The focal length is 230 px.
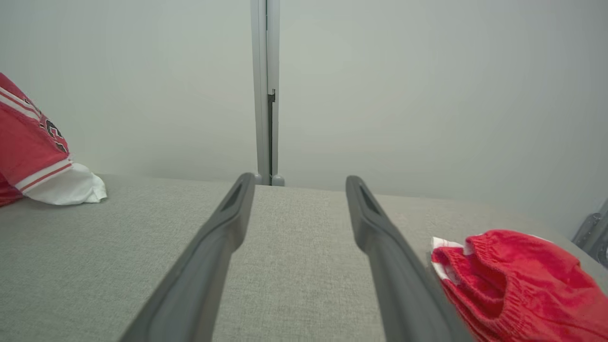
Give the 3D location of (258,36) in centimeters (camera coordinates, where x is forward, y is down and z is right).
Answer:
(57.8, -32.8, -11.2)

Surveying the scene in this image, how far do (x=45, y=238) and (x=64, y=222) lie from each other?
0.034 metres

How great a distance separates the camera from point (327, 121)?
2.112 ft

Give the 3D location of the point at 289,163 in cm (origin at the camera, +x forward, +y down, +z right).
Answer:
(71.2, -1.4, -4.0)

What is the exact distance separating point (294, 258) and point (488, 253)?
20.4cm

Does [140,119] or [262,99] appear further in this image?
[140,119]

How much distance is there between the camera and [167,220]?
0.320 metres

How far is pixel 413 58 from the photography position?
0.553m

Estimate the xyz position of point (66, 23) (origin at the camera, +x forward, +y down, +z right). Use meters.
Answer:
(0.603, -0.399, -0.658)

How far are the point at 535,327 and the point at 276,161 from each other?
2.061 feet

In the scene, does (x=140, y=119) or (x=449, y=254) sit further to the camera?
(x=140, y=119)

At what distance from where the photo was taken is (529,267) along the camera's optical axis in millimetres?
220

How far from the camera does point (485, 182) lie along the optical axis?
2.145 feet

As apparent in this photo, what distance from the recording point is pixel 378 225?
0.078 metres

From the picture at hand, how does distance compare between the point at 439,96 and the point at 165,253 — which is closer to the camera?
the point at 165,253

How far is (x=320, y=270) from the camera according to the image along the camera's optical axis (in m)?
0.250

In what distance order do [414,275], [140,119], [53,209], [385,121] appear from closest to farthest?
1. [414,275]
2. [53,209]
3. [385,121]
4. [140,119]

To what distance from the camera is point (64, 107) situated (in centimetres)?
70.6

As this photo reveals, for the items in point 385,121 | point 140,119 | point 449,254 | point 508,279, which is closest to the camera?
point 508,279

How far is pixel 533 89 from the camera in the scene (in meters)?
0.541

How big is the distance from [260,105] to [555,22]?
72.3 centimetres

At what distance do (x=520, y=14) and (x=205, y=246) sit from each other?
29.71 inches

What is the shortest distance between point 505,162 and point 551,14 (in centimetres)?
35.8
